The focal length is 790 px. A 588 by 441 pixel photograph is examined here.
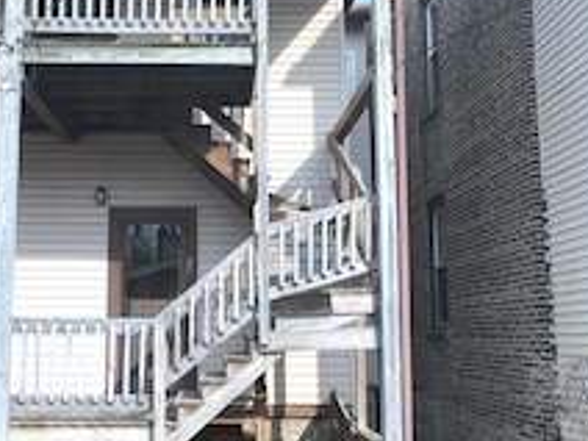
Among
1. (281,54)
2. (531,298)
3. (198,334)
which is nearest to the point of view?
(198,334)

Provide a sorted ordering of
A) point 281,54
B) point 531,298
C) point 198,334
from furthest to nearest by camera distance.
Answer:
point 281,54 → point 531,298 → point 198,334

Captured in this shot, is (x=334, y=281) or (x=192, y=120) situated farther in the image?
(x=192, y=120)

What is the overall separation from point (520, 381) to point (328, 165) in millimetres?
3636

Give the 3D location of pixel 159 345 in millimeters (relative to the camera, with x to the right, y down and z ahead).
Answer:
(-1275, 1167, 7254)

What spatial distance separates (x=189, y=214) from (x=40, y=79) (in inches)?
111

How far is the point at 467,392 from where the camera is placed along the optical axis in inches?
444

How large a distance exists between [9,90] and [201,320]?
2.94 meters

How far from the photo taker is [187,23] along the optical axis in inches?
309

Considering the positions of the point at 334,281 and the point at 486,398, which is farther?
the point at 486,398

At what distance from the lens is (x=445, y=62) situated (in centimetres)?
1242

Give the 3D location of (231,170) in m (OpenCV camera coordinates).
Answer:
(-0.81, -0.62, 9.85)

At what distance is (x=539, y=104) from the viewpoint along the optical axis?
9232mm

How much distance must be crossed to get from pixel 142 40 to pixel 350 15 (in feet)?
23.5

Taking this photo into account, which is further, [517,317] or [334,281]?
[517,317]

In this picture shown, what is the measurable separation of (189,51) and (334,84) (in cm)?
344

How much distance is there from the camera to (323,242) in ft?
25.7

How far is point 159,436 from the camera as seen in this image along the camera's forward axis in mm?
7145

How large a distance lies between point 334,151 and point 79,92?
327 centimetres

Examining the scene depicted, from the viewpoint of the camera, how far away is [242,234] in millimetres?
10445

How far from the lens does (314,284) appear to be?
7749 mm

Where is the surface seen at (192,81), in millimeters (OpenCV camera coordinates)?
(-1152, -1542, 8730)

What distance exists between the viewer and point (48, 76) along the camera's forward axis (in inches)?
330
